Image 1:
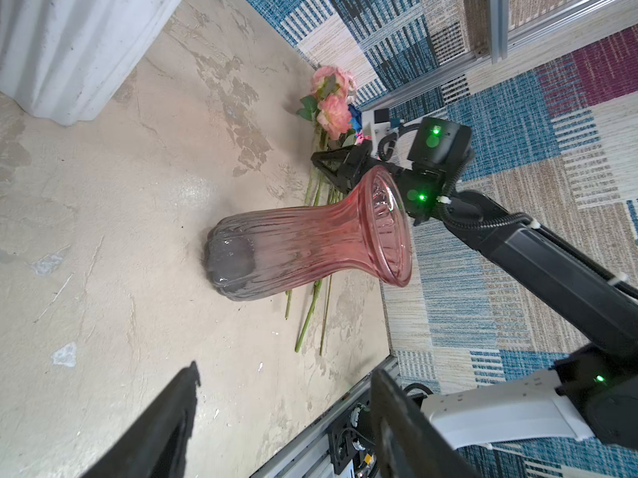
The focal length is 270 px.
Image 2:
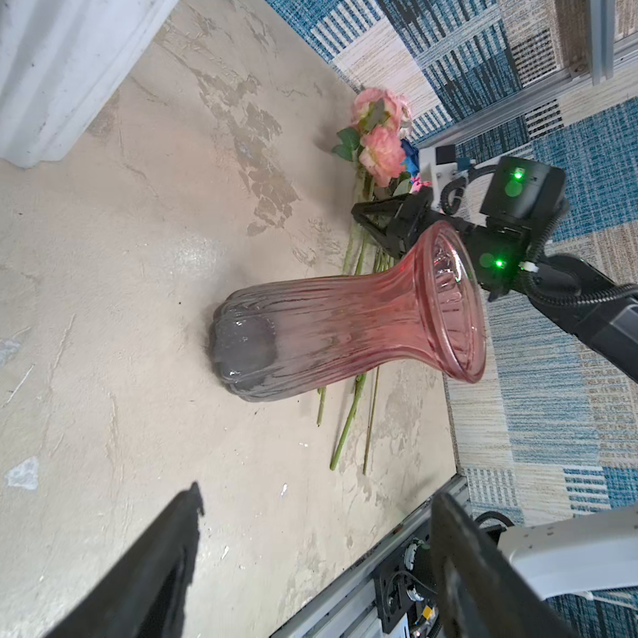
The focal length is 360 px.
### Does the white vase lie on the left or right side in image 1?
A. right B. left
B

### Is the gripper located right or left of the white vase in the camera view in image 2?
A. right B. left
A

